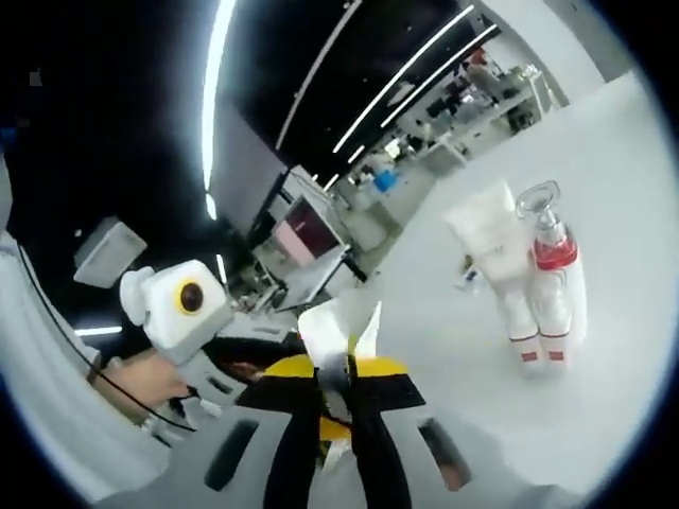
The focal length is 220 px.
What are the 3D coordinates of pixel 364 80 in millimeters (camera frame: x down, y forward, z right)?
(-3204, 3163, 519)

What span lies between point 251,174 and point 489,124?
89.48 inches

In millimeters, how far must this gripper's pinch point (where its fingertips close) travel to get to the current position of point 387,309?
409

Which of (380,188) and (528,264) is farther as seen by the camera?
(380,188)

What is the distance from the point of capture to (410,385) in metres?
0.079

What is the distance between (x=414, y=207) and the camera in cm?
280.8

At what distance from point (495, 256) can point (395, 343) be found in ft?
0.962

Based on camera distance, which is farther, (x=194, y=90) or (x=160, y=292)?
(x=194, y=90)

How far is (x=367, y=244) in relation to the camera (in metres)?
3.978

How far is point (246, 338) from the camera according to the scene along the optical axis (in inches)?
6.51

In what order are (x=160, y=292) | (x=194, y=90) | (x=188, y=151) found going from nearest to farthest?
(x=160, y=292)
(x=194, y=90)
(x=188, y=151)

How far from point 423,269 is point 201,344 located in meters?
0.511

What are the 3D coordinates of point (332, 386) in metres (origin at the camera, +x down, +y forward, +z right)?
(0.064, 0.096, -0.002)

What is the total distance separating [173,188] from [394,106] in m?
4.327

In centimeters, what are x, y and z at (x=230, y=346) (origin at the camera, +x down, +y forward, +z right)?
(7.6, 16.2, -8.8)

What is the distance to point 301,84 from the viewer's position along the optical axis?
2541 mm

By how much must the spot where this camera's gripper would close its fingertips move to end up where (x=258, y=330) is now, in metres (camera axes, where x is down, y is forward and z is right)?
(0.008, 0.049, -0.077)

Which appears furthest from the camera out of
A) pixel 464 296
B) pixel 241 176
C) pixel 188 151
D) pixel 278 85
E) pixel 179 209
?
pixel 179 209

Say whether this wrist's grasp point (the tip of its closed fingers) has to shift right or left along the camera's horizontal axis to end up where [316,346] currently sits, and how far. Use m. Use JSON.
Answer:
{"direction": "left", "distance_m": 0.021}

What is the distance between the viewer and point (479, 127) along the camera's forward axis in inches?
66.01

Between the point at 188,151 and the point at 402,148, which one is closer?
the point at 188,151

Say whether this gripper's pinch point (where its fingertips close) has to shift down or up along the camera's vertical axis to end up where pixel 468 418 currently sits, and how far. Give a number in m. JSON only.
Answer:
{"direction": "down", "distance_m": 0.118}

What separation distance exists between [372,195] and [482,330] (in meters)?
3.355

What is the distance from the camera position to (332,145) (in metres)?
4.769

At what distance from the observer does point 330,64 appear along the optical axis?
2.468 meters

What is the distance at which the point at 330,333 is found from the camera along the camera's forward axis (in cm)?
10.7

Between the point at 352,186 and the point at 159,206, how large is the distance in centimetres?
389.7
